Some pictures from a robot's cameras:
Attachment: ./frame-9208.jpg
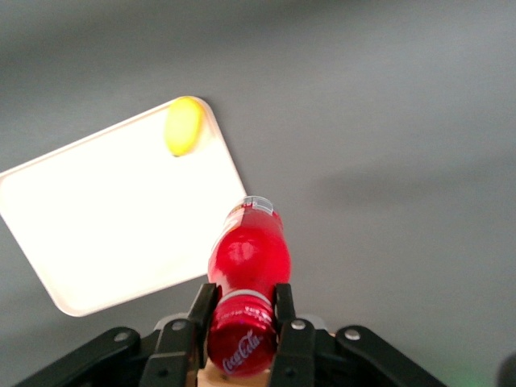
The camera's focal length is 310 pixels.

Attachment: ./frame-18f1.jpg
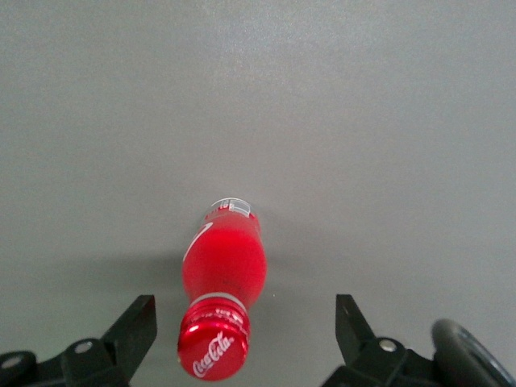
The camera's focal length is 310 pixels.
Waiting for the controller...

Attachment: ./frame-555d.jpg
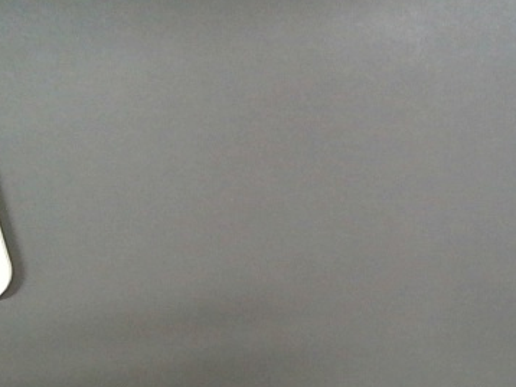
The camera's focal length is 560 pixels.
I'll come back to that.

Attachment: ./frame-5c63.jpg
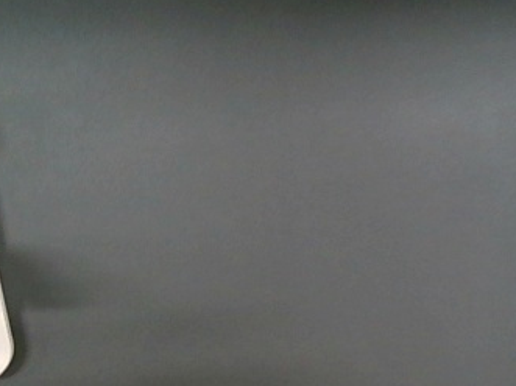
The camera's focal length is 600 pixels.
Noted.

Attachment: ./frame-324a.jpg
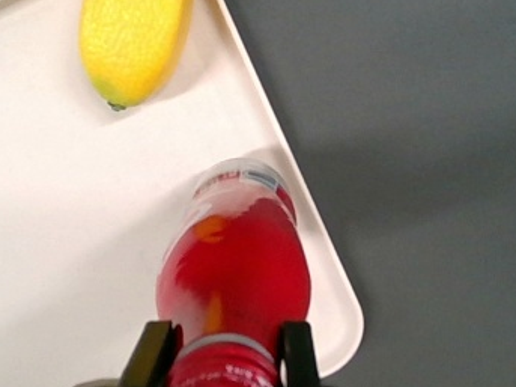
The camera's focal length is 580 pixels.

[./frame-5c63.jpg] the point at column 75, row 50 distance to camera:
22.4 inches
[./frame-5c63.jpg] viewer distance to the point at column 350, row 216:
21.4 inches
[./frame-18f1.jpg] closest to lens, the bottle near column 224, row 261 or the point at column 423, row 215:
the bottle near column 224, row 261
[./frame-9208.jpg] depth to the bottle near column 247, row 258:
6.4 inches
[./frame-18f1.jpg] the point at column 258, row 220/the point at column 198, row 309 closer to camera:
the point at column 198, row 309
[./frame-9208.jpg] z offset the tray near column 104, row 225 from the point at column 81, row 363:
15.7 inches
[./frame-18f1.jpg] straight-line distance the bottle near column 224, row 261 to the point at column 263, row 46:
8.2 inches
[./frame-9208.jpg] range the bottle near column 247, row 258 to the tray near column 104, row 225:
16.0 inches
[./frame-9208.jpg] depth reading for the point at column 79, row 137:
18.3 inches
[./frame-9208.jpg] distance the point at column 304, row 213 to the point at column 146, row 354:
15.5 inches
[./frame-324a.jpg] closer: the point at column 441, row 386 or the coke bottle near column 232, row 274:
the coke bottle near column 232, row 274
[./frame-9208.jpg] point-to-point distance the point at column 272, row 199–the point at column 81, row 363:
15.5 inches
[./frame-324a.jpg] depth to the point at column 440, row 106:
12.3 inches
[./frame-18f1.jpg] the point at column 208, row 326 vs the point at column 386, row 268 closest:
the point at column 208, row 326
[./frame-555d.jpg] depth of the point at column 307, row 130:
22.0 inches
